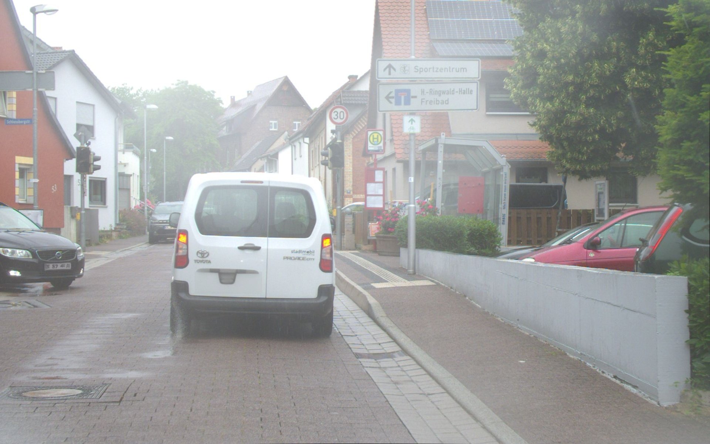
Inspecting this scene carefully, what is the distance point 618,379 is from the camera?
9991 mm

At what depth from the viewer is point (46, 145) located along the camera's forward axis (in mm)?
39099

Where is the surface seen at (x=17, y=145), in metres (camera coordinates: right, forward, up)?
(-9.92, 37.52, 2.11)

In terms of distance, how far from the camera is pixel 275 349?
12.9 meters

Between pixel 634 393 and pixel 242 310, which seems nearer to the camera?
pixel 634 393

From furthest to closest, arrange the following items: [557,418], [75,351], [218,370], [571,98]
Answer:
[571,98] → [75,351] → [218,370] → [557,418]

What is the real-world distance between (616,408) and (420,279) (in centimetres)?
1196

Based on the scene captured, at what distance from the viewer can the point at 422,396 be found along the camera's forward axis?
9924 mm

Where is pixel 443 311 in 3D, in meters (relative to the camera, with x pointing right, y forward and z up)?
(1.11, 15.49, -1.14)

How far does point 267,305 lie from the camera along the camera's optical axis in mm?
13031

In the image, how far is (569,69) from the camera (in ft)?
81.0

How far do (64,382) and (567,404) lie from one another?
13.1 ft

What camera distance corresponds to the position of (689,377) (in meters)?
8.78

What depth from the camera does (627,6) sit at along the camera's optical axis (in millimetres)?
24798

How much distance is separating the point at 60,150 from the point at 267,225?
92.6 feet

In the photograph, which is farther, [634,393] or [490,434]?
[634,393]

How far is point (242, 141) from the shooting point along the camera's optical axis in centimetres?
1308

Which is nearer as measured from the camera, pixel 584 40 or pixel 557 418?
pixel 557 418

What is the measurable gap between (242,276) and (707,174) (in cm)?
547

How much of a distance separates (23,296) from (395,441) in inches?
456

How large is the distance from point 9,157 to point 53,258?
17777 millimetres

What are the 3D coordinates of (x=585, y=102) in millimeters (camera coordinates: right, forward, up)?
(4541, 24665, 2218)

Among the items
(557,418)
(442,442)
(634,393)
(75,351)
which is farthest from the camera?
(75,351)
